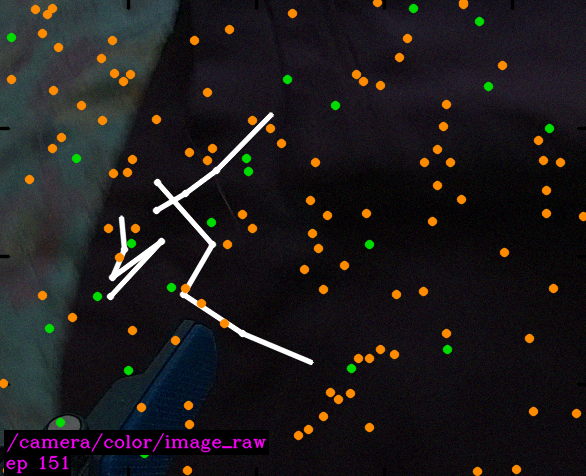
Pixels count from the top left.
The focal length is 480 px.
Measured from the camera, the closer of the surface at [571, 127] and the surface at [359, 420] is the surface at [359, 420].
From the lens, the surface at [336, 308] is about 14.6cm away.
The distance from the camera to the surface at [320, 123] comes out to 18.9cm.
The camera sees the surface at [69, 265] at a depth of 19.5cm.
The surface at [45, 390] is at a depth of 17.0cm.
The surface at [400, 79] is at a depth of 19.5cm.
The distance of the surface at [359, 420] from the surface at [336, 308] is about 3.5cm.
